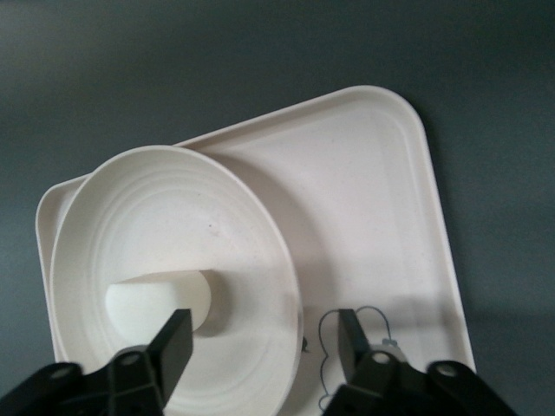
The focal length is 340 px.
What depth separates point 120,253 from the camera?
24.3 centimetres

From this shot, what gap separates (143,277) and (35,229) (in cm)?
14.4

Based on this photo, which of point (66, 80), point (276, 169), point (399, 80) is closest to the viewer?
point (399, 80)

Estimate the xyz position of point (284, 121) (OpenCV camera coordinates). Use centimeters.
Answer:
(0.3, -5.3, 20.1)

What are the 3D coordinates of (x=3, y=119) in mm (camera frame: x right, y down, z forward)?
(-248, -81, 298)

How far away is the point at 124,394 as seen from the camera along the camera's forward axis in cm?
9.0

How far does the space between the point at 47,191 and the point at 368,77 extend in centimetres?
26.9

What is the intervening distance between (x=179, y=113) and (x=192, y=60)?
0.036 m

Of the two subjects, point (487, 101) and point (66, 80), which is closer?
point (487, 101)

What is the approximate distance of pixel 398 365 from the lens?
10.9cm

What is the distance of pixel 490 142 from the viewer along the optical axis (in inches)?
6.42

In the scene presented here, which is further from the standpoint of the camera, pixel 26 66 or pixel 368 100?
pixel 26 66

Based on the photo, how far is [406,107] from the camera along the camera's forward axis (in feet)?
0.566

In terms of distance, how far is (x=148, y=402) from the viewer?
8.7cm

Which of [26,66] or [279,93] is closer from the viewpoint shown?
[279,93]

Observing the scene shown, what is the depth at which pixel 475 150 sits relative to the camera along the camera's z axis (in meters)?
0.166

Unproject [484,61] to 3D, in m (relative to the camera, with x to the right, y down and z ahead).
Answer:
(0.102, -0.074, 0.166)

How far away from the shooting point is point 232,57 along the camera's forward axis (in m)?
0.216

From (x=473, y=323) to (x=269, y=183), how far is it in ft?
0.438

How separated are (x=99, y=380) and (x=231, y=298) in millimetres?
109

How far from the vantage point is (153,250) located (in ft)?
0.770

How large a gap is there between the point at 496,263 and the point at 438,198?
0.042 meters

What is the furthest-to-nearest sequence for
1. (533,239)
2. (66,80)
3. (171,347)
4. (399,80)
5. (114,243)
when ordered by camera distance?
(66,80) → (114,243) → (399,80) → (533,239) → (171,347)
